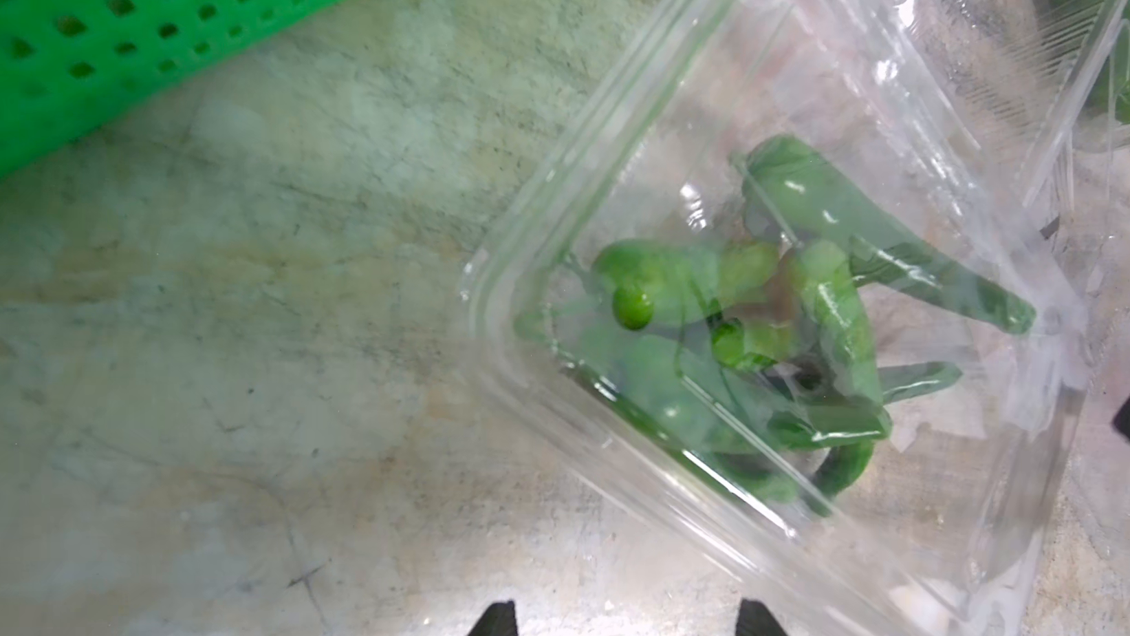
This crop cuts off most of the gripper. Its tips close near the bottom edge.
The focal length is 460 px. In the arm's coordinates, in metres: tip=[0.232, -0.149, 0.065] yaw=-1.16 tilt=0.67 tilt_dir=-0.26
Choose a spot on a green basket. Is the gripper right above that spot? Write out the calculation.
Green basket: pixel (87, 36)
Going straight down, the gripper lands at: (550, 546)
Offset right in the image ~ -0.094 m
Offset up in the image ~ 0.105 m
Image right, in the arm's axes = (cos(yaw), sin(yaw)) = (cos(-1.16), sin(-1.16)) = (0.399, -0.917)
Image up, in the arm's axes = (-sin(yaw), cos(yaw)) = (0.917, 0.399)
Move = offset right * image right + offset up * image up = -0.094 * (0.399, -0.917) + 0.105 * (0.917, 0.399) = (0.059, 0.128) m
New position = tip + move = (0.232, -0.149) + (0.059, 0.128) = (0.291, -0.021) m
Distance to move = sqrt(0.059**2 + 0.128**2) = 0.141 m
Lined up (within 0.02 m)? 0.141 >= 0.02, so no
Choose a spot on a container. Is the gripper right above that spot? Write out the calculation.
Container: pixel (913, 561)
Going straight down, the gripper lands at: (550, 546)
Offset right in the image ~ 0.177 m
Offset up in the image ~ -0.032 m
Image right, in the arm's axes = (cos(yaw), sin(yaw)) = (cos(-1.16), sin(-1.16)) = (0.399, -0.917)
Image up, in the arm's axes = (-sin(yaw), cos(yaw)) = (0.917, 0.399)
Move = offset right * image right + offset up * image up = 0.177 * (0.399, -0.917) + (-0.032) * (0.917, 0.399) = (0.041, -0.175) m
New position = tip + move = (0.232, -0.149) + (0.041, -0.175) = (0.273, -0.324) m
Distance to move = sqrt(0.041**2 + (-0.175)**2) = 0.180 m
Lined up (within 0.02 m)? 0.180 >= 0.02, so no
